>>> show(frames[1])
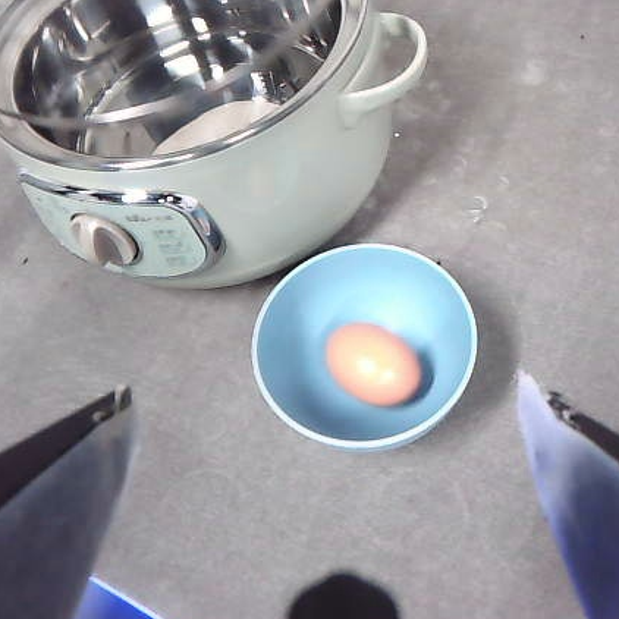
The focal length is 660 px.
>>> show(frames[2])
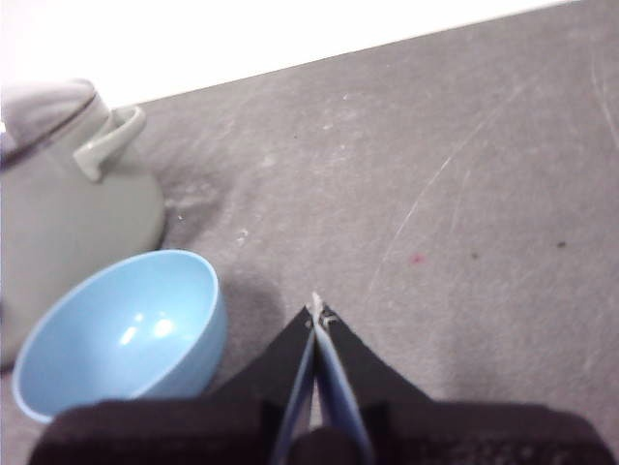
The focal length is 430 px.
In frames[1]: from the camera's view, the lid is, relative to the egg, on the left.
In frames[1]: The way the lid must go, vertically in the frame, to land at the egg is down.
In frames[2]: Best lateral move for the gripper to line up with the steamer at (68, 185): left.
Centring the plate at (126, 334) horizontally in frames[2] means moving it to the right.
